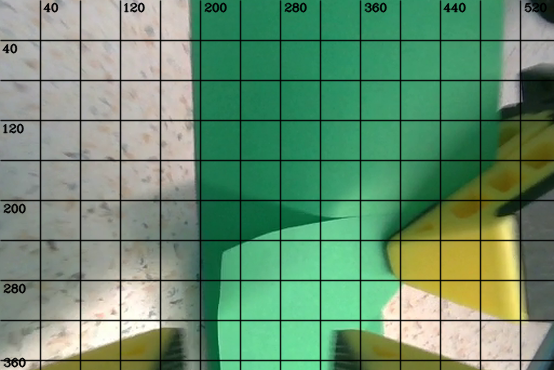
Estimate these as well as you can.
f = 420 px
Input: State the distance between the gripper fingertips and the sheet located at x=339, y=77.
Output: 90 millimeters
